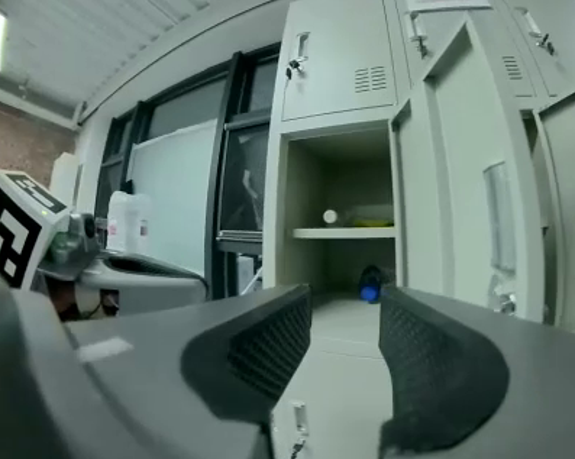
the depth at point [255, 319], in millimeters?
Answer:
Roughly 83 mm.
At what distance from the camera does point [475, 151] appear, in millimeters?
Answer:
Roughly 150 mm.
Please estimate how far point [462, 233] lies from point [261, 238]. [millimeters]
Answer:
Roughly 1223 mm.
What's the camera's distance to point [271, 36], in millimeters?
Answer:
Roughly 1322 mm.
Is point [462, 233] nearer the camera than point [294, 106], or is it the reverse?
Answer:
Point [462, 233].
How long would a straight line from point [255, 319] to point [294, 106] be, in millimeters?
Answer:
Roughly 470 mm.
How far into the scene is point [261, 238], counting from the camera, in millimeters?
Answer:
Roughly 1362 mm.
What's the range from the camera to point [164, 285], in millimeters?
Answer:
Roughly 171 mm.
